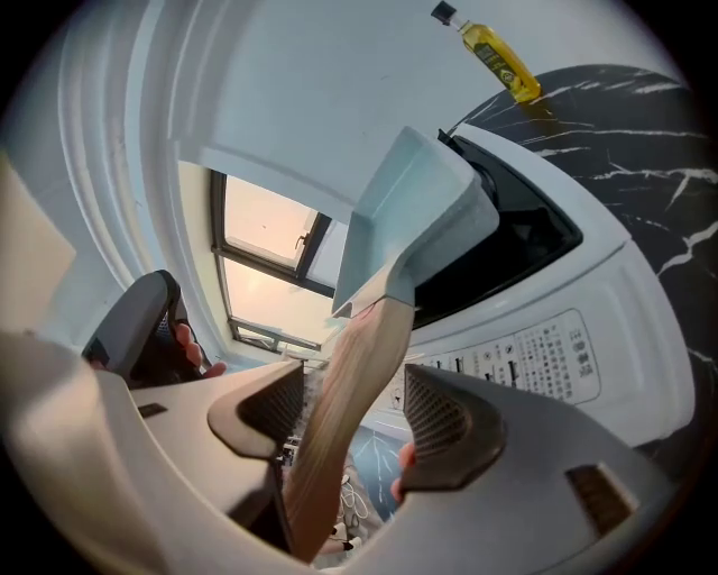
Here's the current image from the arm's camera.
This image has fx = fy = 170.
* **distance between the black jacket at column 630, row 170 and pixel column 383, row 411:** no black jacket in view
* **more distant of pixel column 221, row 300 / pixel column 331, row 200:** pixel column 221, row 300
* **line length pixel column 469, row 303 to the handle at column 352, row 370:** 8.8 centimetres
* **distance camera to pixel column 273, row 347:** 337.5 centimetres
